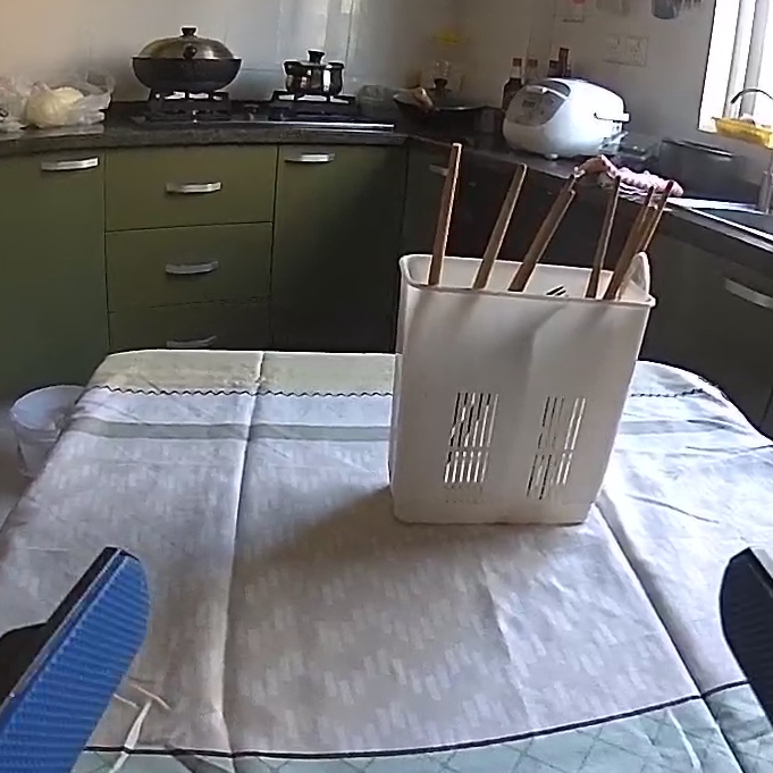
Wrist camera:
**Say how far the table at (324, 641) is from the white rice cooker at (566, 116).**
160.0 cm

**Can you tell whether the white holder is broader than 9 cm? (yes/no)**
Yes

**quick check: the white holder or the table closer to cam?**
The table

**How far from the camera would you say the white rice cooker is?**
168.0 cm

